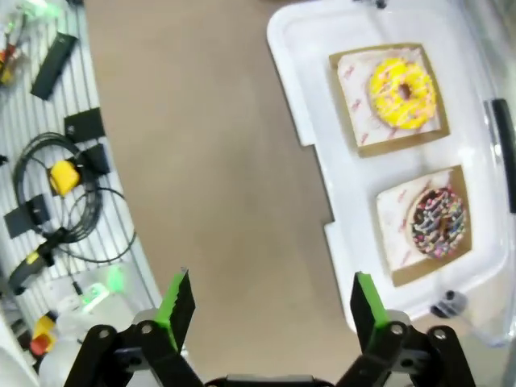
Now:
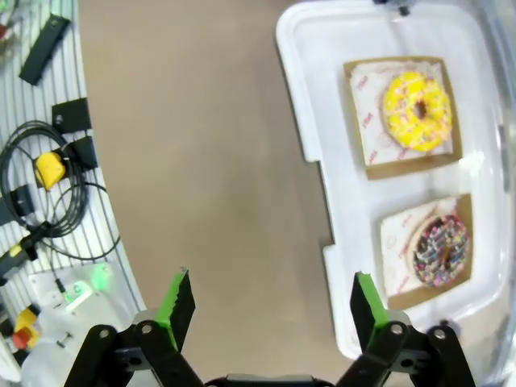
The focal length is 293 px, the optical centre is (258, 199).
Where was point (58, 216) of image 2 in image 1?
[73, 222]
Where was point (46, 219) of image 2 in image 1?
[61, 226]
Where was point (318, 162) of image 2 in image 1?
[312, 145]
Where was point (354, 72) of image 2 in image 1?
[340, 63]
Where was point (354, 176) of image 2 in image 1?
[348, 157]
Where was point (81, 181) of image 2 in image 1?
[94, 186]
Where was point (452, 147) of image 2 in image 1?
[440, 124]
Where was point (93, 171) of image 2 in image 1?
[105, 176]
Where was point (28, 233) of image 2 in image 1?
[44, 240]
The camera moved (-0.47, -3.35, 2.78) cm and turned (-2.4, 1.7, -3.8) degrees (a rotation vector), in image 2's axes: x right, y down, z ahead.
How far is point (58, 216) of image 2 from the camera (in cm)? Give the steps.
In image 1: (73, 222)
Lens distortion: too large to triangulate
Depth ≈ 46.7 cm
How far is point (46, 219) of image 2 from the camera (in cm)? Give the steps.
In image 1: (61, 226)
Lens distortion: too large to triangulate
Depth ≈ 47.0 cm
